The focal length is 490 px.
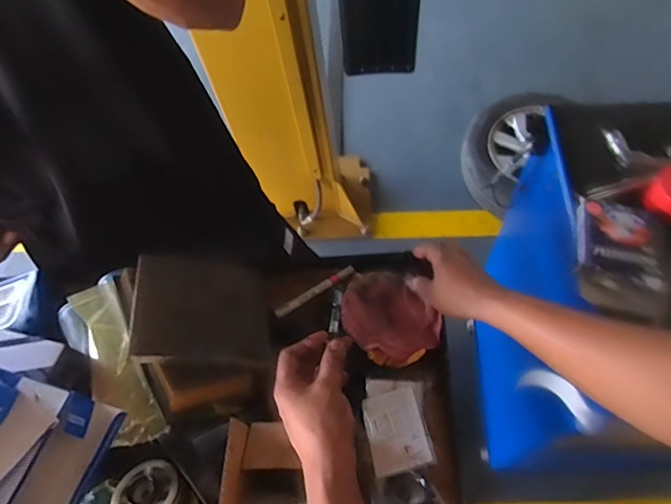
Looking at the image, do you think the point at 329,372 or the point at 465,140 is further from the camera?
the point at 465,140

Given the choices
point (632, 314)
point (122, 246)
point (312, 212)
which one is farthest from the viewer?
point (312, 212)

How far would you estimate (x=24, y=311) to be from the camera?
0.737 m

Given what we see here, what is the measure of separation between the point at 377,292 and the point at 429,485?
10.69 inches

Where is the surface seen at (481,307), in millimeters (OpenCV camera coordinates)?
(160, 60, 520)

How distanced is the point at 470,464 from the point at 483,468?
33mm

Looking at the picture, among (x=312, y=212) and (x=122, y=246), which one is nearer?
(x=122, y=246)

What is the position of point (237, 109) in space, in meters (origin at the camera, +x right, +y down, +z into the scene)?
(-0.321, -0.476, 1.648)

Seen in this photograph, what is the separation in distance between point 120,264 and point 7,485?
0.288 meters

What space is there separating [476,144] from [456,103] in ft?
0.550

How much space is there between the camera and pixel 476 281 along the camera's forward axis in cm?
54.0

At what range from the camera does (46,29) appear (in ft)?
1.728

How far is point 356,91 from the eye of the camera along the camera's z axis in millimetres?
1821

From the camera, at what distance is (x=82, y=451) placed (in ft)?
1.838

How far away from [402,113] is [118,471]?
149.9cm

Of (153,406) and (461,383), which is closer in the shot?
(153,406)

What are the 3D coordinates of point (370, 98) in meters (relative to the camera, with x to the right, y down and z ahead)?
(0.134, -0.580, 1.822)

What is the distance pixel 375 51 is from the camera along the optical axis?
3.902 feet

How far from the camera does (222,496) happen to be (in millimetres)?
529

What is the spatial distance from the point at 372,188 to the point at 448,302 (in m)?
1.446

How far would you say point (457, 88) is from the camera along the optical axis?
173.9 cm

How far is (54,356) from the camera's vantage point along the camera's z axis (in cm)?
62.2

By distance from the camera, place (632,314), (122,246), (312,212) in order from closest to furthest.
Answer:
(632,314), (122,246), (312,212)
